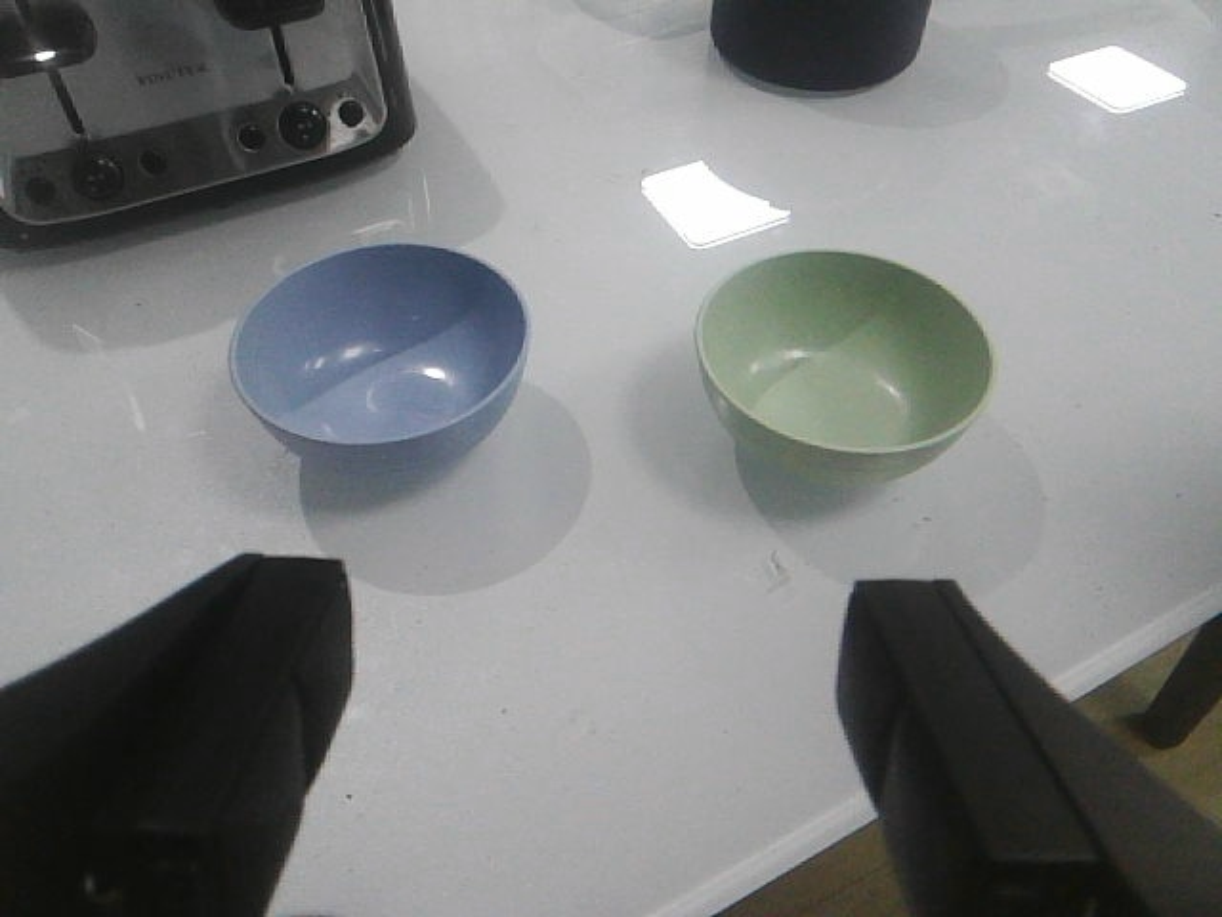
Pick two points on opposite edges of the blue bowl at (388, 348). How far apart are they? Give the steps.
True size ≈ 13.1 cm
Opposite edges: (232, 343), (524, 359)
Apparent size = √((524 − 232)² + (359 − 343)²) = 292 px
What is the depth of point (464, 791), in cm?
34.8
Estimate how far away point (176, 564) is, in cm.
41.3
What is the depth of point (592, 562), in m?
0.415
